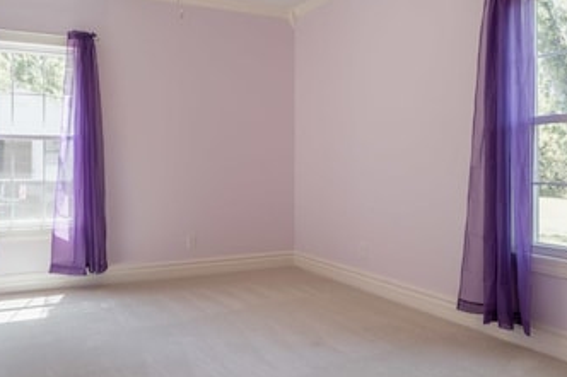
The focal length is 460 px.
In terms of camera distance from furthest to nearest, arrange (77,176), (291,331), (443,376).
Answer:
(77,176)
(291,331)
(443,376)

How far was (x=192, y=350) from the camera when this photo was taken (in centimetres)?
283

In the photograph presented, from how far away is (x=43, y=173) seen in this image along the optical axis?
163 inches

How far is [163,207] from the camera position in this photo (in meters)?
4.60

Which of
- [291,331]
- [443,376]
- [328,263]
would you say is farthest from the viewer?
[328,263]

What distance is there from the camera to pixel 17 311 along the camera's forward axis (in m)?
3.50

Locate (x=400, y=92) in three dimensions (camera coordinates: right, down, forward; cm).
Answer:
(95, -80, 385)

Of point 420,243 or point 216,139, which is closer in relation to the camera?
point 420,243

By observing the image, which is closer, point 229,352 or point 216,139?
point 229,352

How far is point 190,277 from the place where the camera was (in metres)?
4.67

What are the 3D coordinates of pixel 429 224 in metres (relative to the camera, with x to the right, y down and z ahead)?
(1.10, 0.27, 3.65)

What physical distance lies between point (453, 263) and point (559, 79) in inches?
55.1

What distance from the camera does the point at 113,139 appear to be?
431cm

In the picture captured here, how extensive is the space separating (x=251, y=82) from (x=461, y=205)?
2625 mm

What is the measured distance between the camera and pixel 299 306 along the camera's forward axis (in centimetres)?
378

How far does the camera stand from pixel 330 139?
4722 mm

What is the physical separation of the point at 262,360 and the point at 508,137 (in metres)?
2.01

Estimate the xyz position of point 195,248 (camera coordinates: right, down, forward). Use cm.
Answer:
(-94, 61, 478)

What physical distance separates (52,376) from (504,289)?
2.66 m

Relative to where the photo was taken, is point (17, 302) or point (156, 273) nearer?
point (17, 302)

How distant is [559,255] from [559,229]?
158 millimetres

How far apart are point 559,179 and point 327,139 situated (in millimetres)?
2258

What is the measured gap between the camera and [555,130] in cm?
293
